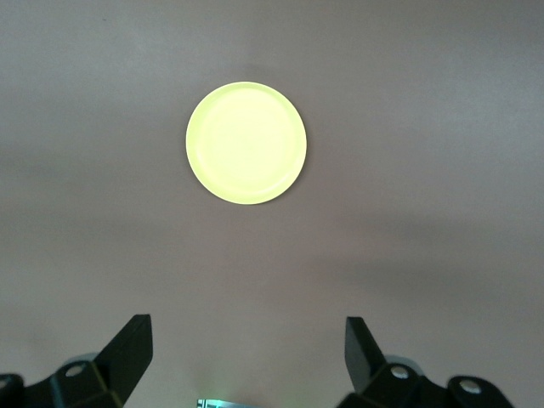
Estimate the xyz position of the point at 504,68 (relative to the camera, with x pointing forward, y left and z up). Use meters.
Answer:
(0.475, -0.336, 0.200)

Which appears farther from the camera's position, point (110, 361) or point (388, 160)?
point (388, 160)

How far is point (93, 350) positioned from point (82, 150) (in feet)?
1.234

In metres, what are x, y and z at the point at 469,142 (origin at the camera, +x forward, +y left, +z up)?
(0.501, -0.300, 0.097)

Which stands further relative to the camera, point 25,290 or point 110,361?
point 25,290

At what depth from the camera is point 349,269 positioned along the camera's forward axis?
553 millimetres

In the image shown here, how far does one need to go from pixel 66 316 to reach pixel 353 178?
0.575m

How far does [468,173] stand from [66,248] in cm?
68.5

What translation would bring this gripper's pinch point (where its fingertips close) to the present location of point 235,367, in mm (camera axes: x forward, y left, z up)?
(442, 60, -241)

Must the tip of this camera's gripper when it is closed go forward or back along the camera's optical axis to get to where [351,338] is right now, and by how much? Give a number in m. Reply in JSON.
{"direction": "back", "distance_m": 0.029}

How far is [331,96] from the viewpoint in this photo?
1.630 ft

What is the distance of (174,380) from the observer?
62.1 cm

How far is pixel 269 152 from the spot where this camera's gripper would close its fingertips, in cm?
38.1

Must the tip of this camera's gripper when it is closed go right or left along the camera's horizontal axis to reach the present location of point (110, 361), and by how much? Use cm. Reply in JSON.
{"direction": "left", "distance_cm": 4.6}

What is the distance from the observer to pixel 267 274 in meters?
0.564

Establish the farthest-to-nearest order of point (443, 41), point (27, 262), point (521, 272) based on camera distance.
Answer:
point (27, 262) > point (521, 272) > point (443, 41)

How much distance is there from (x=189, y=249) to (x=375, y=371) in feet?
1.596

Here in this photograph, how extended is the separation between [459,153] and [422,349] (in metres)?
0.343

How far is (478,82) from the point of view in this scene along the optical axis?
1.580 feet

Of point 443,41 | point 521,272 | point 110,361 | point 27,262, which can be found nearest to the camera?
point 110,361

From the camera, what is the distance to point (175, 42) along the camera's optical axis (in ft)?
1.611

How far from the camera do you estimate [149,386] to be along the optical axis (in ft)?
2.060

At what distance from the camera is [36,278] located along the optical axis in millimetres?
592

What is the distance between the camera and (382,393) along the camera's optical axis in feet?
0.310

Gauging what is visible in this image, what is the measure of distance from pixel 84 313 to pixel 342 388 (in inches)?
19.50

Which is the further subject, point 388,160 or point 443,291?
point 443,291

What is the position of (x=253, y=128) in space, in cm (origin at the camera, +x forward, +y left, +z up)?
(51.0, 3.2, 11.9)
